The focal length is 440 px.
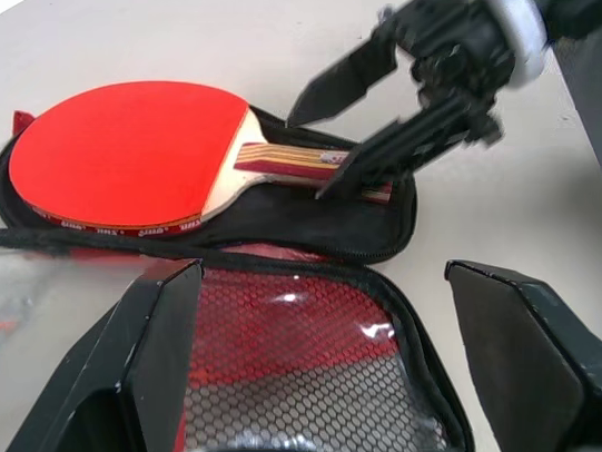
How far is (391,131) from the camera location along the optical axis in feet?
0.705

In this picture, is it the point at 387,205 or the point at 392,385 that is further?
the point at 387,205

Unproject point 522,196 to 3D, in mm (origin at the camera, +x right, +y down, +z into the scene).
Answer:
(144, -19, 288)

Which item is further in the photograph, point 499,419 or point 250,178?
point 250,178

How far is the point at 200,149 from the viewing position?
11.39 inches

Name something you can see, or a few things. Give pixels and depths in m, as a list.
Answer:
- table tennis paddle [135, 151]: 0.286 m

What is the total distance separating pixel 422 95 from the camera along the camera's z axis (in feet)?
0.721

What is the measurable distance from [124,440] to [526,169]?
31.3 centimetres

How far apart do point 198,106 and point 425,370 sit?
23.4 cm

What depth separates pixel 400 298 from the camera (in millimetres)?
212

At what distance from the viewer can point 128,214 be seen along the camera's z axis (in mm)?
251

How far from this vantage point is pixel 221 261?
22.6 cm

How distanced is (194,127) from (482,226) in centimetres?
19.9

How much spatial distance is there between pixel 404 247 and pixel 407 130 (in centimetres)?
7.2

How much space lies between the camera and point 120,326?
67 mm

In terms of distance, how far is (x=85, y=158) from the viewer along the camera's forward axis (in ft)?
0.917

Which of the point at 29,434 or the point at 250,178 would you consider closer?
the point at 29,434

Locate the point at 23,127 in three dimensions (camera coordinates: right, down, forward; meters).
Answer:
(-0.211, -0.075, 0.329)
